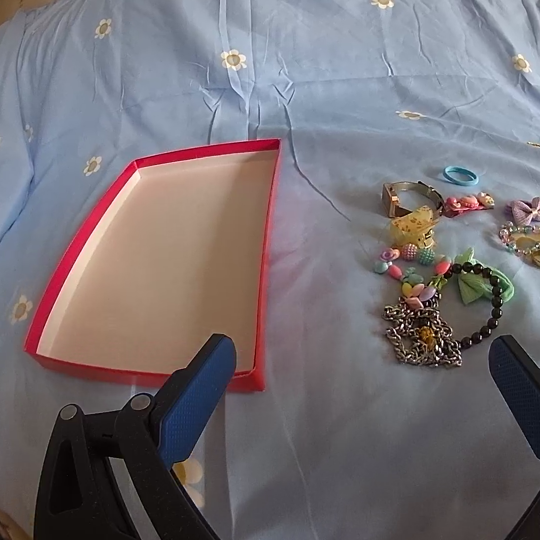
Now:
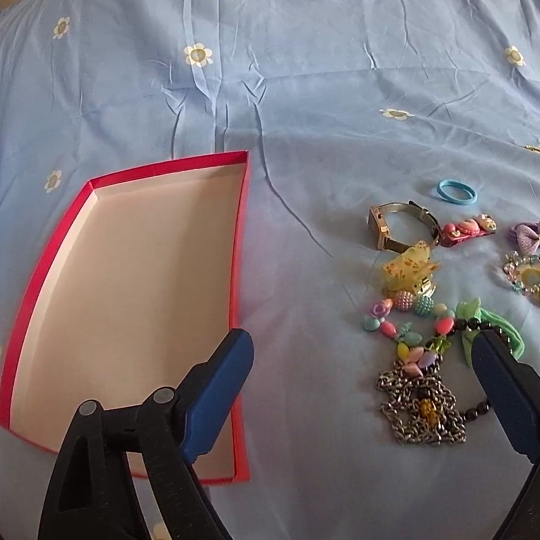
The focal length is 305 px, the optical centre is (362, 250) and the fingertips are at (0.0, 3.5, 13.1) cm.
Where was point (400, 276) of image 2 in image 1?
[406, 230]
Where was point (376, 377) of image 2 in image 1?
[382, 308]
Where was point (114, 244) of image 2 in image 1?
[157, 212]
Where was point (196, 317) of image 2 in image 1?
[231, 265]
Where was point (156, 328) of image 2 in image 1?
[194, 276]
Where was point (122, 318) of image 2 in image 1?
[162, 270]
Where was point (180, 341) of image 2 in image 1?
[214, 287]
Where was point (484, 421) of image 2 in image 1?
[477, 349]
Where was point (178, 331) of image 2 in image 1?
[214, 277]
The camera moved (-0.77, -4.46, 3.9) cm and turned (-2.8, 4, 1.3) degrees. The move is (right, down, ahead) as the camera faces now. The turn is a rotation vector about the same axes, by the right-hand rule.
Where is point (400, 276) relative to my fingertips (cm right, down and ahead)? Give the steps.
Match in image 1: (406, 230)
Lens distortion: small
With the camera's turn undone = (406, 230) rotated by (2.8, -4, -1.3) degrees = (384, 214)
Shift in y = 214 - 276 = -62 px
Pixels from centre = 214 - 250 = -36 px
Depth = (focal length * move down - pixels from centre * move ahead) / shift = (305 * (-4.46) - (-36) * 3.9) / (-62) = (-1360.3 - (-140.4)) / (-62) = -1219.9 / (-62) = 19.7 cm
Right of the camera = (x - centre x) * depth / focal length = (400 - 362) * 19.7 / 305 = 2.5 cm
Down from the camera = (y - centre y) * depth / focal length = (276 - 250) * 19.7 / 305 = 1.7 cm
From the fingertips = (right, down, depth) - fingertips = (2.5, 1.7, 19.7) - (0.0, 3.5, 13.1) = (2.5, -1.8, 6.6) cm
If I closed now, would that point be between the fingertips? no
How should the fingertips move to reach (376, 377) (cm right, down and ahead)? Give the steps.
Match in image 1: (382, 308)
Lens distortion: too large to triangulate
Depth: about 16.7 cm
Right of the camera: about 0.8 cm
Down from the camera: about 7.4 cm
From the fingertips = (right, down, depth) - fingertips = (0.8, 7.4, 16.7) - (0.0, 3.5, 13.1) = (0.8, 3.9, 3.6) cm
If I closed now, would that point be between the fingertips? no
